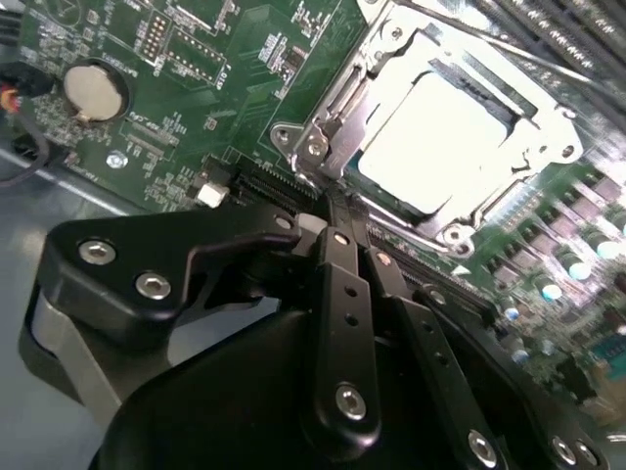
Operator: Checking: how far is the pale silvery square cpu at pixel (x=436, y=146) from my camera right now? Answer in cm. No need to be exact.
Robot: The depth of the pale silvery square cpu at pixel (x=436, y=146) is 14 cm.
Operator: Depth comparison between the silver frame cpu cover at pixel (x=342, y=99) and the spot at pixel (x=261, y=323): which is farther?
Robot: Comparing the silver frame cpu cover at pixel (x=342, y=99) with the spot at pixel (x=261, y=323), the object at greater depth is the silver frame cpu cover at pixel (x=342, y=99).
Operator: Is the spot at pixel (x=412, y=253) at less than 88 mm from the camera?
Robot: no
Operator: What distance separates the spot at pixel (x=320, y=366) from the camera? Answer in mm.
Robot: In this image, the depth of the spot at pixel (x=320, y=366) is roughly 67 mm.
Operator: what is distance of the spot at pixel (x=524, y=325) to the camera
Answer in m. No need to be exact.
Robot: The z-distance from the camera to the spot at pixel (x=524, y=325) is 0.20 m.
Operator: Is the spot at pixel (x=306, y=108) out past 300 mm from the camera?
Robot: no
